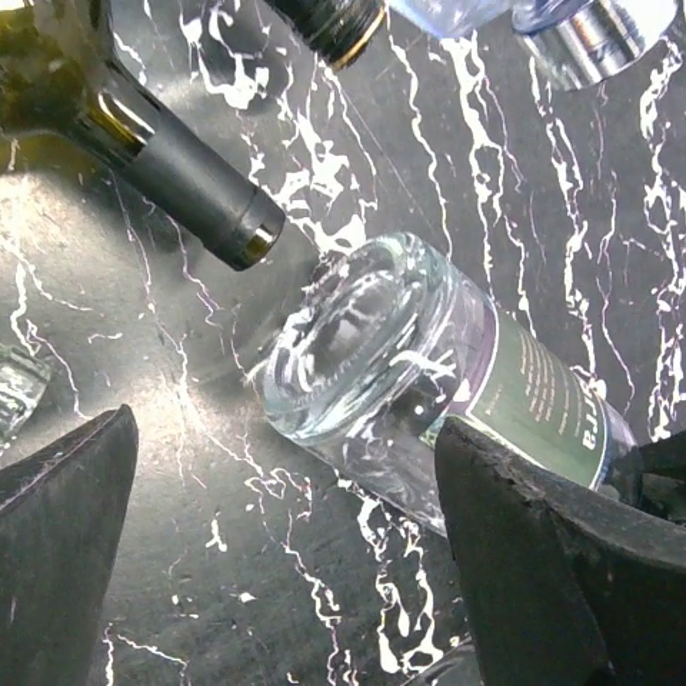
Q: Check: the dark bottle near x=329, y=29 lies to the left of the end effector? Return a boolean.
A: false
Q: What lateral correction lines the TCP up with the wine bottle near x=0, y=67 (centimetres)?
A: 7.8 cm left
Q: Find the distance between the dark bottle near x=329, y=29 and the camera. [centimetres]
A: approximately 21.8 cm
